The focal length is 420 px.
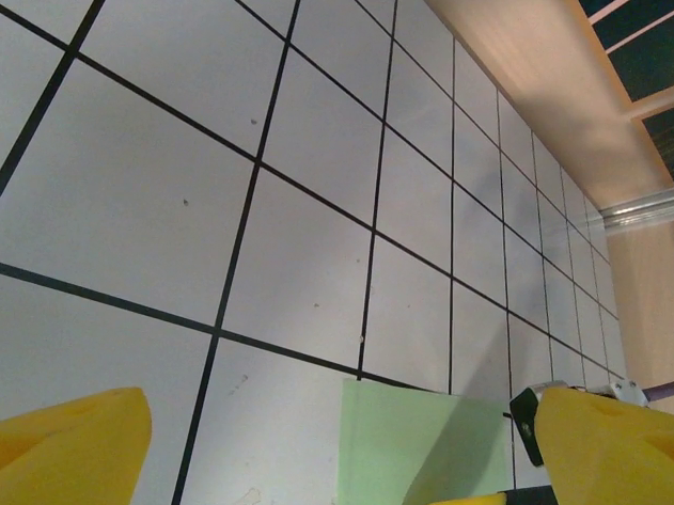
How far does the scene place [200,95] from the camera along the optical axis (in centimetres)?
22.7

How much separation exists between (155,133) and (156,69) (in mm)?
36

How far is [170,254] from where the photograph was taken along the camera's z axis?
19.5 centimetres

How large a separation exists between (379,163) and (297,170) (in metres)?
0.09

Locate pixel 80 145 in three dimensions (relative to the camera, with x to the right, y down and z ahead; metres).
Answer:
(-0.109, -0.046, 0.178)

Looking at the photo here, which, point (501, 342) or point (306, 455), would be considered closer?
point (306, 455)

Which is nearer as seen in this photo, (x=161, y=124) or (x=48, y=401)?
(x=48, y=401)

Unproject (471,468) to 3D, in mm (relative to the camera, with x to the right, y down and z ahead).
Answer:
(102, 164, 319)

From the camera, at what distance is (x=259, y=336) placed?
21.8cm

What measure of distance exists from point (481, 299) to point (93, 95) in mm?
333

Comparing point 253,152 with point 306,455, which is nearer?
point 306,455

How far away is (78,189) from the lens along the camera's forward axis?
0.17 m

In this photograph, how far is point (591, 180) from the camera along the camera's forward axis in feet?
2.42

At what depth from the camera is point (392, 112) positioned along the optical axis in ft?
1.17

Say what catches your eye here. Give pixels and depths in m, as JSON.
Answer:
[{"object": "green sheet", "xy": [424, 445], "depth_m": 0.287}]

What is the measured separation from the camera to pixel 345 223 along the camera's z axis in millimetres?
282

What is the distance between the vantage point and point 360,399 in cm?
25.6

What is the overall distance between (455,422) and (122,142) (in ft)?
0.95
